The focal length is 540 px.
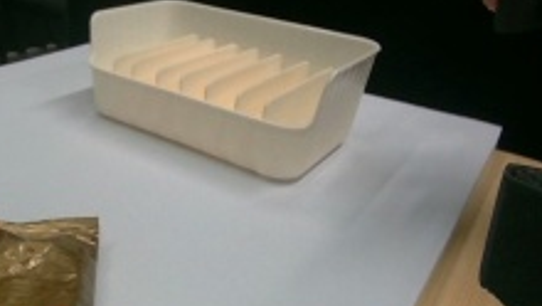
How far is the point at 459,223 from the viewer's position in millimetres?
440

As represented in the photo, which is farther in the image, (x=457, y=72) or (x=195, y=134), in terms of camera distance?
(x=457, y=72)

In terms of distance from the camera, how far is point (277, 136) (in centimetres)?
39.6

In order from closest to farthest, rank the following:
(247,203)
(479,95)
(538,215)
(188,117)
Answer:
(538,215), (247,203), (188,117), (479,95)

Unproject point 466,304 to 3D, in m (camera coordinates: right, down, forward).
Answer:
(0.117, 0.093, 0.349)

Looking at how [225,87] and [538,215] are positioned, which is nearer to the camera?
[538,215]

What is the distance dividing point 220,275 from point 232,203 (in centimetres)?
8.2

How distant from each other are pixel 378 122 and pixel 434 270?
0.788 ft

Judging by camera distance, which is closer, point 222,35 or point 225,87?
point 225,87

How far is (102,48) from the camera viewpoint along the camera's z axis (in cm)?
48.5

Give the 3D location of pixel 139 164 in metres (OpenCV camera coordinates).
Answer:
(-0.105, 0.009, 0.414)

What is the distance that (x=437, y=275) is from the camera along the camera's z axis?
14.65 inches

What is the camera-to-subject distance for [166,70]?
0.44 m

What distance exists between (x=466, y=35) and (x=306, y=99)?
599 millimetres

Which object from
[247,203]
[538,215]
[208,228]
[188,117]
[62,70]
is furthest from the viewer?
[62,70]

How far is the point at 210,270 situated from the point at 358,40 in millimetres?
266

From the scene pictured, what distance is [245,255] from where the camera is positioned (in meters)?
0.33

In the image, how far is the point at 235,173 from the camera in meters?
0.42

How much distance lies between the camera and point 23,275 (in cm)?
24.3

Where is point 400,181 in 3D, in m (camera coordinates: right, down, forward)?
(0.101, 0.023, 0.455)

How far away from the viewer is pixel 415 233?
38.7cm

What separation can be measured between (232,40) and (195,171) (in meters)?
0.18

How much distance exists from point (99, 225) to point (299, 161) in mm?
158
